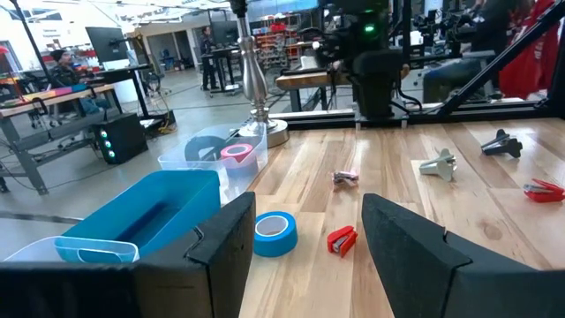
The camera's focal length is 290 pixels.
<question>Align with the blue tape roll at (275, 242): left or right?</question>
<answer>left</answer>
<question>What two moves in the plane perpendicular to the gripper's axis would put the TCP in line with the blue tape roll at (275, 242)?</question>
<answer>22 mm left, then 155 mm down</answer>
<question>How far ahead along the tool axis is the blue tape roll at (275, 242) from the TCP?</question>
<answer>196 mm</answer>
